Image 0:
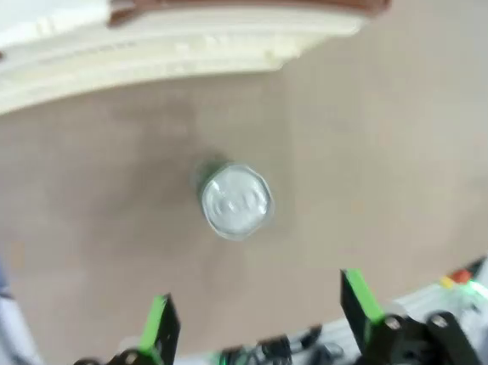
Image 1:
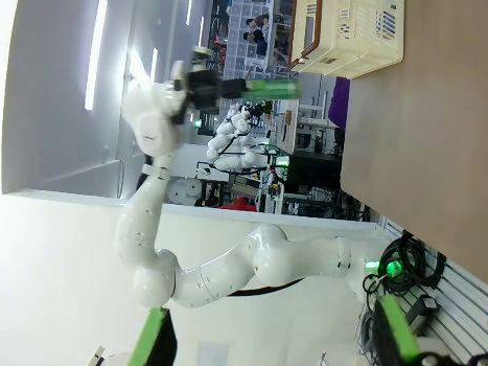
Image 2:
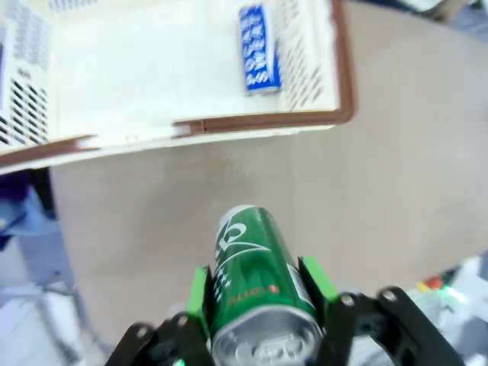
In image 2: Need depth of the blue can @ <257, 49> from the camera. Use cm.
The distance between the lens and the blue can @ <257, 49> is 35.0 centimetres.
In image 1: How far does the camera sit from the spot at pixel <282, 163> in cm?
From the lens, the spot at pixel <282, 163> is about 315.9 centimetres away.
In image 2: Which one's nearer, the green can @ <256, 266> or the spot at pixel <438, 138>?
Of the green can @ <256, 266> and the spot at pixel <438, 138>, the camera is closer to the green can @ <256, 266>.
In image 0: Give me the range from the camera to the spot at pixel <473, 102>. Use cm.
The spot at pixel <473, 102> is at a depth of 42.8 centimetres.
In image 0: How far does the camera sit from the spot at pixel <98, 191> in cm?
Along the camera's viewing axis, the spot at pixel <98, 191> is 32.3 centimetres out.
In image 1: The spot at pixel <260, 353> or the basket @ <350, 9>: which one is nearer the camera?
Depth-wise, of the spot at pixel <260, 353> and the basket @ <350, 9>, the nearer is the basket @ <350, 9>.
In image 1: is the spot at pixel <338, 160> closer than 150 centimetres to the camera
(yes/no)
no
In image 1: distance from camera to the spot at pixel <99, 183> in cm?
The image puts the spot at pixel <99, 183> at a depth of 361.9 centimetres.
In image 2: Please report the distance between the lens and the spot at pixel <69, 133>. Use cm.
The spot at pixel <69, 133> is at a depth of 36.6 centimetres.
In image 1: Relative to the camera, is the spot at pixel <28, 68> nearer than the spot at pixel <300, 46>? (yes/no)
no
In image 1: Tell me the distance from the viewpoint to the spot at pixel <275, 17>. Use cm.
From where the picture was taken, the spot at pixel <275, 17> is about 622.0 centimetres away.
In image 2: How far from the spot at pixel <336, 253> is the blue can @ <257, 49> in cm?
The actual distance between the blue can @ <257, 49> and the spot at pixel <336, 253> is close to 36.7 centimetres.
